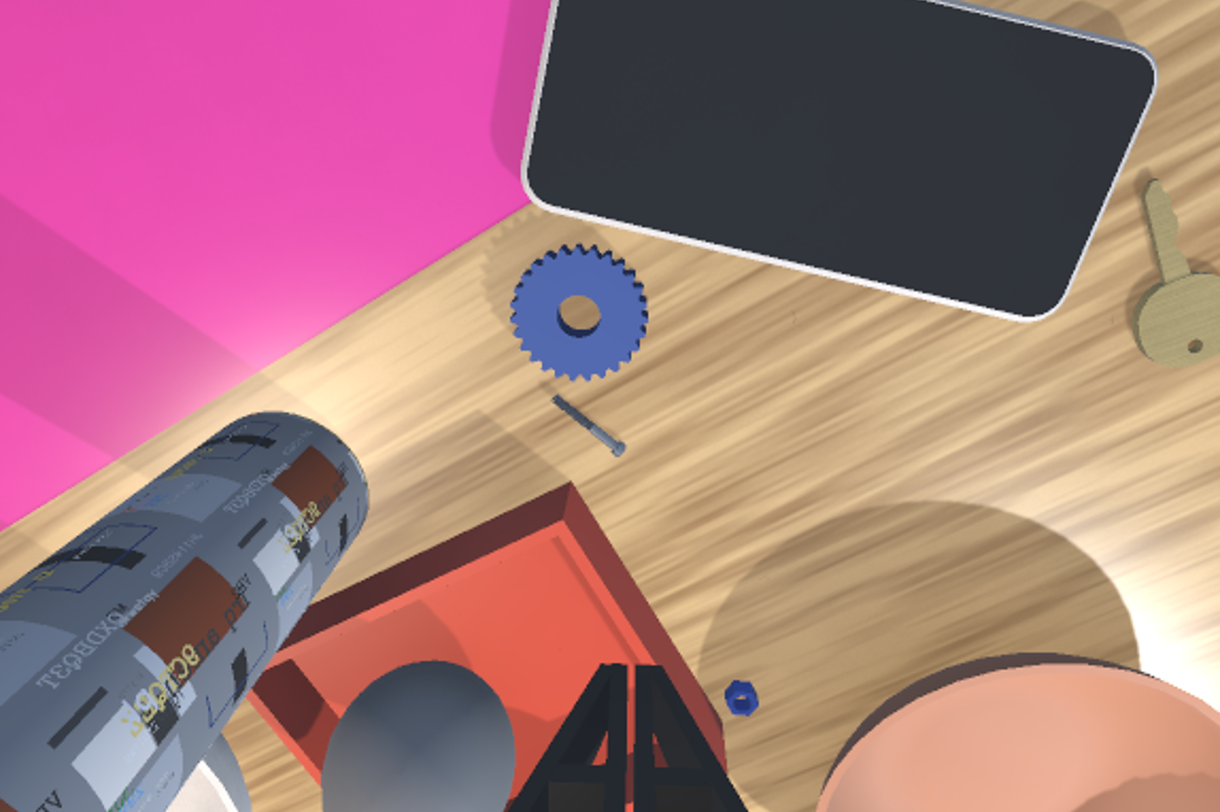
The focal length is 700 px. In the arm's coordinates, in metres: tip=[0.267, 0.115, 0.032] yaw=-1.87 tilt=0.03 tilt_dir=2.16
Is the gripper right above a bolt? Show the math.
Bolt: at (591, 426)
Spot straight below the gripper: (642, 384)
Error right in the picture ≈ -0.015 m
Error up in the picture ≈ -0.013 m
Picture right, in the arm's axes = (cos(yaw), sin(yaw)) = (cos(-1.87), sin(-1.87)) = (-0.295, -0.956)
Picture up, in the arm's axes = (-sin(yaw), cos(yaw)) = (0.956, -0.295)
Move = error right × picture right + error up × picture up = -0.015 × (-0.295, -0.956) + (-0.013) × (0.956, -0.295) = (-0.008, 0.018) m
Target = tip + move = (0.267, 0.115) + (-0.008, 0.018) = (0.259, 0.133) m
Length of the move = √((-0.008)² + 0.018²) = 0.01970 m
Lined up (within 0.02 m)? 0.01970 < 0.02, so yes
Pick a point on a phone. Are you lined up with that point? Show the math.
Phone: at (827, 120)
Spot straight below the gripper: (642, 384)
Error right in the picture ≈ 0.046 m
Error up in the picture ≈ 0.076 m
Picture right, in the arm's axes = (cos(yaw), sin(yaw)) = (cos(-1.87), sin(-1.87)) = (-0.295, -0.956)
Picture up, in the arm's axes = (-sin(yaw), cos(yaw)) = (0.956, -0.295)
Move = error right × picture right + error up × picture up = 0.046 × (-0.295, -0.956) + 0.076 × (0.956, -0.295) = (0.059, -0.066) m
Target = tip + move = (0.267, 0.115) + (0.059, -0.066) = (0.326, 0.049) m
Length of the move = √(0.059² + (-0.066)²) = 0.089 m
Lined up (within 0.02 m)? 0.089 ≥ 0.02, so no
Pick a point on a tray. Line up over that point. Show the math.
Tray: at (487, 632)
Spot straight below the gripper: (642, 384)
Error right in the picture ≈ -0.050 m
Error up in the picture ≈ -0.089 m
Picture right, in the arm's axes = (cos(yaw), sin(yaw)) = (cos(-1.87), sin(-1.87)) = (-0.295, -0.956)
Picture up, in the arm's axes = (-sin(yaw), cos(yaw)) = (0.956, -0.295)
Move = error right × picture right + error up × picture up = -0.050 × (-0.295, -0.956) + (-0.089) × (0.956, -0.295) = (-0.070, 0.074) m
Target = tip + move = (0.267, 0.115) + (-0.070, 0.074) = (0.197, 0.189) m
Length of the move = √((-0.070)² + 0.074²) = 0.102 m
Lined up to begin with (within 0.02 m)? 0.102 ≥ 0.02, so no
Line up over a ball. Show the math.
Ball: at (417, 772)
Spot straight below the gripper: (642, 384)
Error right in the picture ≈ -0.059 m
Error up in the picture ≈ -0.094 m
Picture right, in the arm's axes = (cos(yaw), sin(yaw)) = (cos(-1.87), sin(-1.87)) = (-0.295, -0.956)
Picture up, in the arm's axes = (-sin(yaw), cos(yaw)) = (0.956, -0.295)
Move = error right × picture right + error up × picture up = -0.059 × (-0.295, -0.956) + (-0.094) × (0.956, -0.295) = (-0.072, 0.084) m
Target = tip + move = (0.267, 0.115) + (-0.072, 0.084) = (0.195, 0.199) m
Length of the move = √((-0.072)² + 0.084²) = 0.111 m
Lined up to begin with (within 0.02 m)? 0.111 ≥ 0.02, so no
